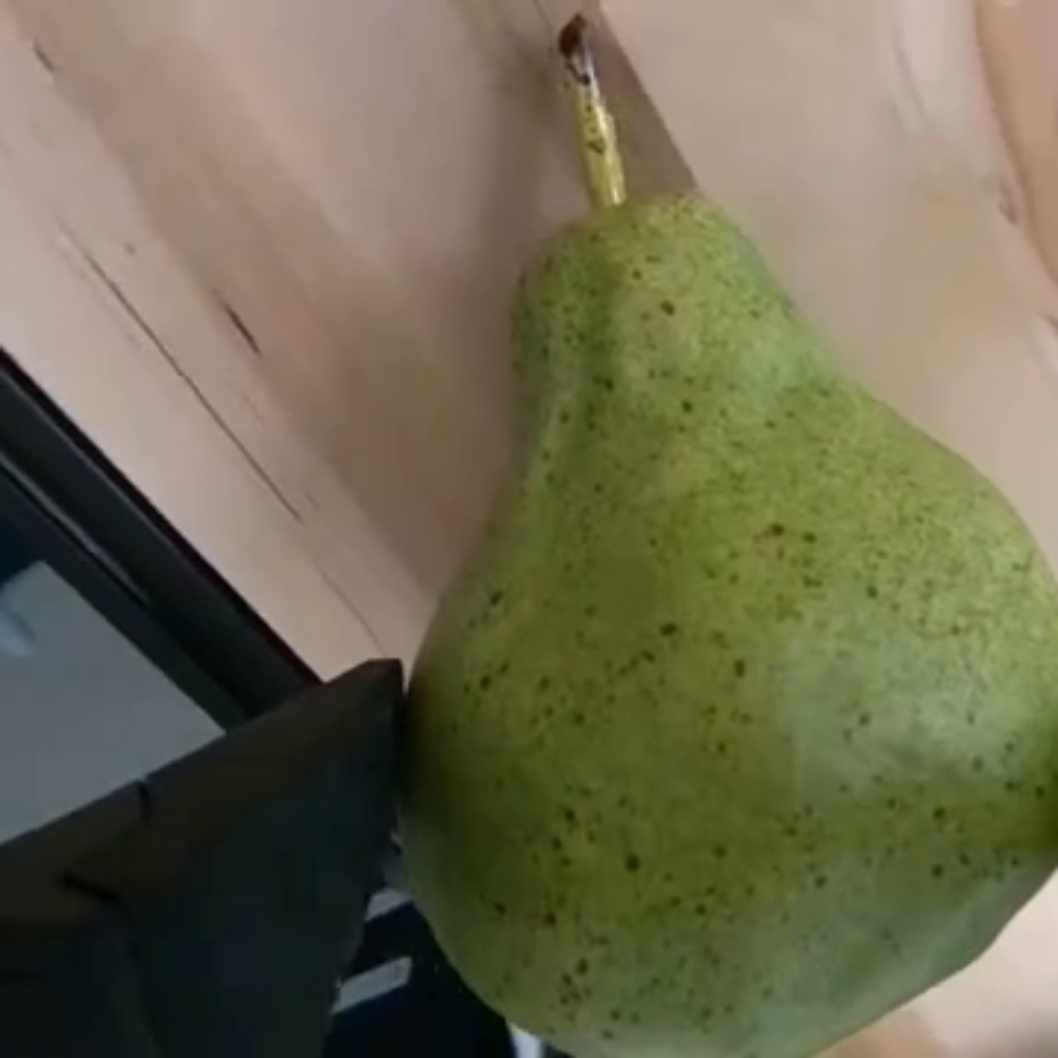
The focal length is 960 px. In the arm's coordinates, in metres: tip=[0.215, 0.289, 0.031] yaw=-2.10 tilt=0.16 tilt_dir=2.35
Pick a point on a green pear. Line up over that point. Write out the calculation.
Green pear: at (733, 648)
Spot straight below the gripper: (759, 690)
Offset right in the picture ~ -0.004 m
Offset up in the picture ~ 0.020 m
Picture right, in the arm's axes = (cos(yaw), sin(yaw)) = (cos(-2.10), sin(-2.10)) = (-0.505, -0.863)
Picture up, in the arm's axes = (-sin(yaw), cos(yaw)) = (0.863, -0.505)
Move = offset right * picture right + offset up * picture up = -0.004 * (-0.505, -0.863) + 0.020 * (0.863, -0.505) = (0.019, -0.007) m
Target = tip + move = (0.215, 0.289) + (0.019, -0.007) = (0.234, 0.282) m
Length of the move = sqrt(0.019**2 + (-0.007)**2) = 0.02025 m
Lined up before moving (within 0.02 m)? 0.02025 >= 0.02, so no
